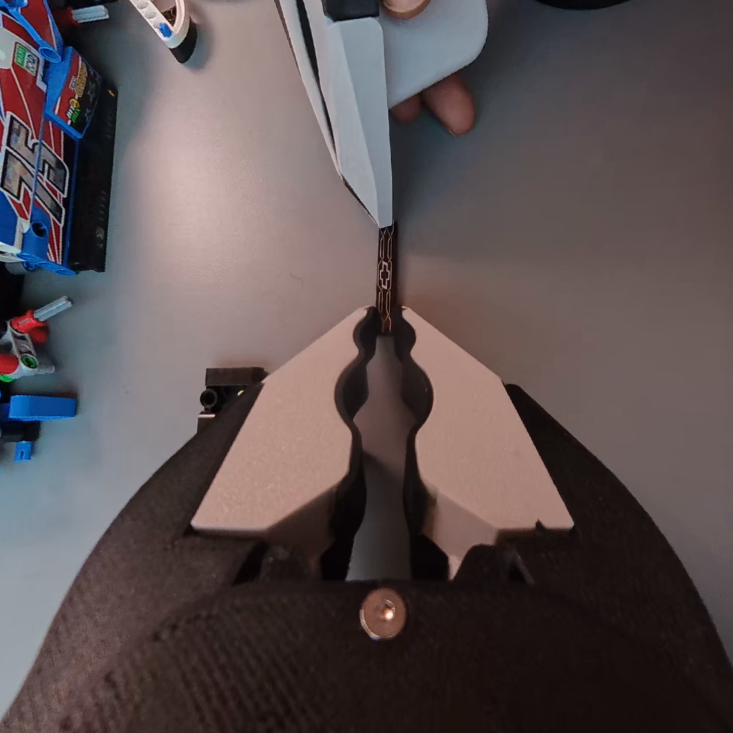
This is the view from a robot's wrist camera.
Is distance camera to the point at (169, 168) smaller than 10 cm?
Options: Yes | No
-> No
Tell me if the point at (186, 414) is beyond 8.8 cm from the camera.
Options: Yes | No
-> Yes
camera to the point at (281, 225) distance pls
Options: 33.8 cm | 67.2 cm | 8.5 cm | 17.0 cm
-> 17.0 cm
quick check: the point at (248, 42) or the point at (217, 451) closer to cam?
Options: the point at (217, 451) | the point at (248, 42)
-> the point at (217, 451)
